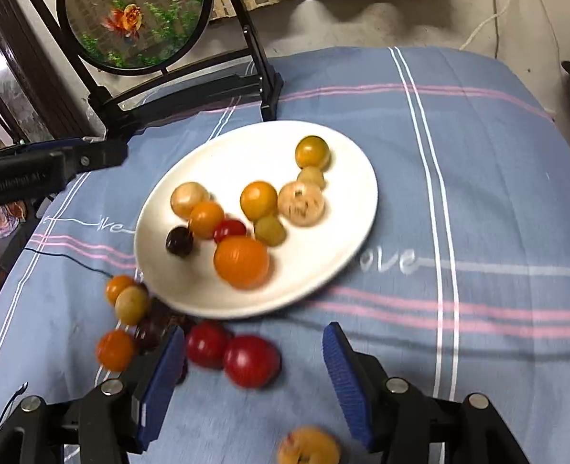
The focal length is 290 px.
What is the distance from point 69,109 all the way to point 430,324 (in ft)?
5.929

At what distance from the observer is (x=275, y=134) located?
353 millimetres

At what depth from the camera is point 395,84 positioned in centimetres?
38.1

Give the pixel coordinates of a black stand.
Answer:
(134,5)

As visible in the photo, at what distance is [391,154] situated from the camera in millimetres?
301

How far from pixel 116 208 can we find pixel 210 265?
0.230 m

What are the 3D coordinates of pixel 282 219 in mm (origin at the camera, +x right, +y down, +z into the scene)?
(-3, -12, 289)

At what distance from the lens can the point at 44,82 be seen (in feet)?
3.284

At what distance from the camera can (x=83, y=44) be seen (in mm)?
366

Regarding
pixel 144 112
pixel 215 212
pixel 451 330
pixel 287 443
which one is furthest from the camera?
pixel 144 112

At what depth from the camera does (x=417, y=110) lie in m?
0.334

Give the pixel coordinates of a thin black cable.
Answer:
(69, 257)

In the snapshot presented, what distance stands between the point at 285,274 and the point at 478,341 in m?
0.171

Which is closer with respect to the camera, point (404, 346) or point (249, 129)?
point (404, 346)

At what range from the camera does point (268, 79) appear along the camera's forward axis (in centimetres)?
43.2

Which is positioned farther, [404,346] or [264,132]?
[264,132]

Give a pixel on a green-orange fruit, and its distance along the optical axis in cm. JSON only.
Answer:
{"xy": [311, 150], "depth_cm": 29.9}

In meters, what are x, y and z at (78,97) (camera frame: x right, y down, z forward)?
(-1.144, -0.802, 1.240)

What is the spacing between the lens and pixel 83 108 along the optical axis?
127.6 cm

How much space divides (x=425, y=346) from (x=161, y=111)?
564 millimetres

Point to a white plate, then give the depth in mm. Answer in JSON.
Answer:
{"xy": [335, 238], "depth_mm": 258}
